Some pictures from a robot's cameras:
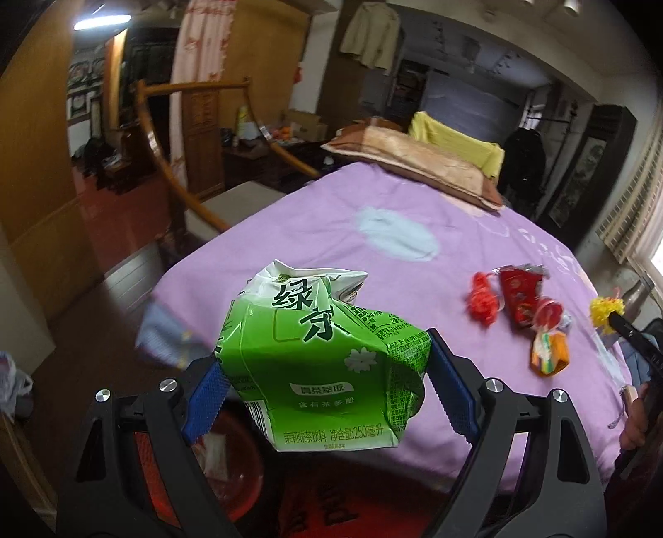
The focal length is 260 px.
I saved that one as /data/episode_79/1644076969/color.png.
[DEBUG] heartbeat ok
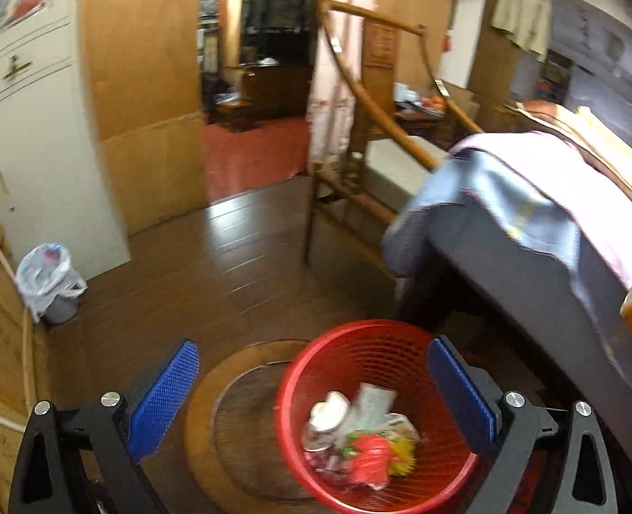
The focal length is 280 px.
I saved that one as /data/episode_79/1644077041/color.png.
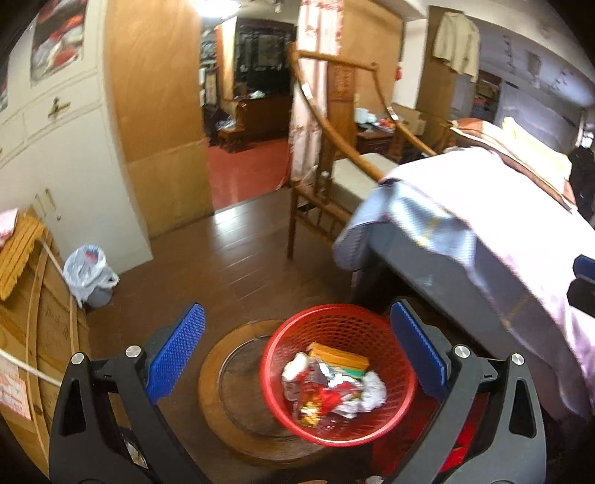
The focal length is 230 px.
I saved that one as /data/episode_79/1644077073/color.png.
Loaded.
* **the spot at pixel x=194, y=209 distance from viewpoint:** 1.5 m
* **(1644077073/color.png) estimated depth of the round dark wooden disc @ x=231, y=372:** 0.4 m
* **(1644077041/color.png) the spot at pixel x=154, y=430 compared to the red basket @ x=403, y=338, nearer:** the spot at pixel x=154, y=430
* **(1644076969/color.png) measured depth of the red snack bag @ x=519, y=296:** 0.3 m
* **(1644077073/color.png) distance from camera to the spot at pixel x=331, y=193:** 0.8 m
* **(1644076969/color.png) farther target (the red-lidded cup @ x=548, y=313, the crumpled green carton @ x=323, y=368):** the red-lidded cup
